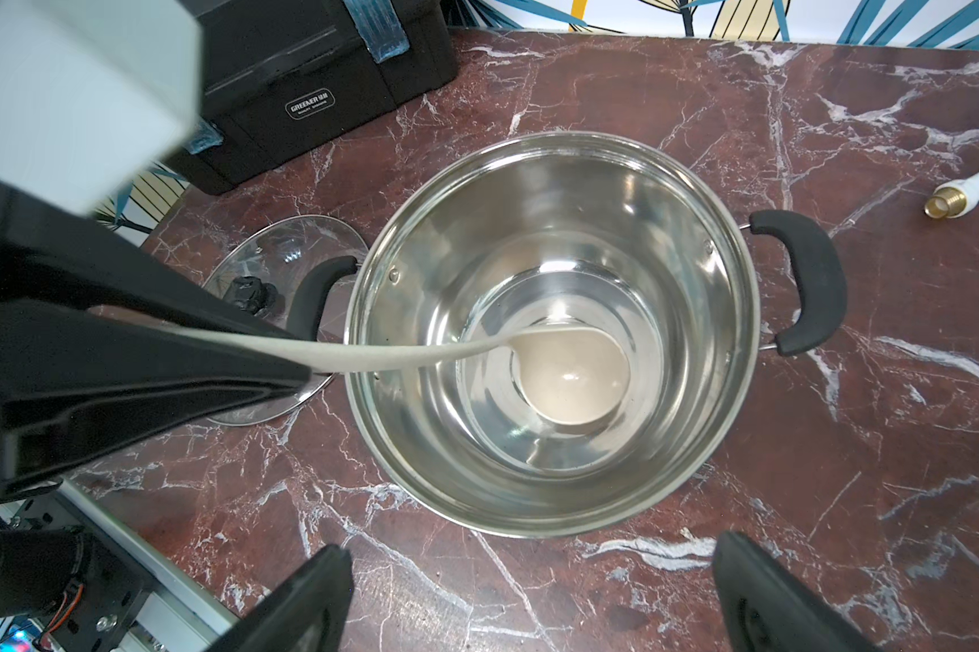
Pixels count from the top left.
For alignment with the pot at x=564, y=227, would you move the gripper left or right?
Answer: right
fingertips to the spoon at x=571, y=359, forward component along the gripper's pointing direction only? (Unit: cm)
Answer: approx. 18.6 centimetres
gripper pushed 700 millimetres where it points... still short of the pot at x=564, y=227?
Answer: no
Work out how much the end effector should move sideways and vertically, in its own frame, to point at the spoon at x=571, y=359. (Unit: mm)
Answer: right: 29 millimetres, then down: 56 millimetres
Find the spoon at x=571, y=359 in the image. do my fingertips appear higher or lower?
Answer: lower
